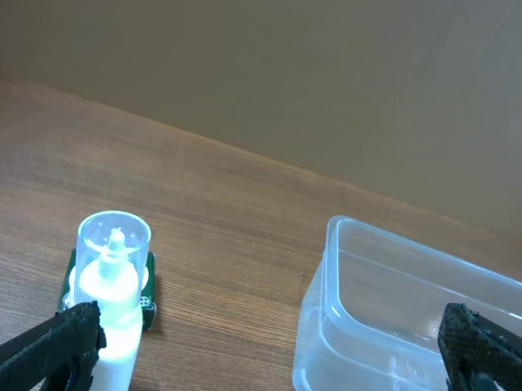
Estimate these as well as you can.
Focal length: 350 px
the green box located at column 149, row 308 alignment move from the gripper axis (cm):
left by 9.0, down by 11.7
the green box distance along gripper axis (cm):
12.6
